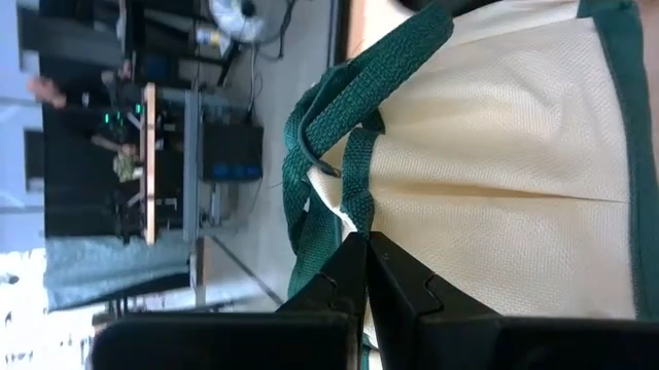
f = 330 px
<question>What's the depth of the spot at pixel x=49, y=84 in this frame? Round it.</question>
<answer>I'd estimate 288 centimetres.</answer>
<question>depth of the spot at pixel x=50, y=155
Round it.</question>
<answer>Maybe 294 centimetres.</answer>
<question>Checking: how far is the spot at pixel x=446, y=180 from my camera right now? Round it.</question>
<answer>Looks like 14 centimetres.</answer>
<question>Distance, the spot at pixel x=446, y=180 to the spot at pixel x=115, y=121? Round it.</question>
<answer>About 367 centimetres, straight-line.</answer>
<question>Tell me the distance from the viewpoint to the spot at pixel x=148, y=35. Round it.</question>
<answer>328 centimetres.</answer>
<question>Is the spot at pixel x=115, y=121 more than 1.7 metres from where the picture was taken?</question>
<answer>yes</answer>
